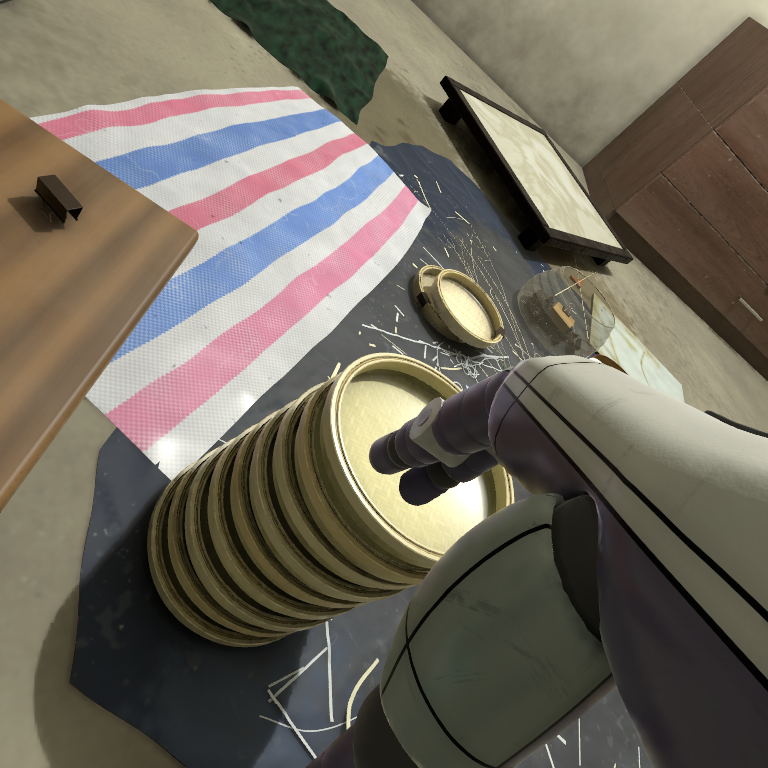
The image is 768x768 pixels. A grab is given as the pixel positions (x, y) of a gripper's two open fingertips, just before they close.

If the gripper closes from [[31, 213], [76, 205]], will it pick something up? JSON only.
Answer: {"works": true}

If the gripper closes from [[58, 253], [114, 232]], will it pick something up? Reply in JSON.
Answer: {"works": false, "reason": "misses"}

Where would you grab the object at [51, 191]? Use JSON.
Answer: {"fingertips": [[14, 186], [91, 230]]}

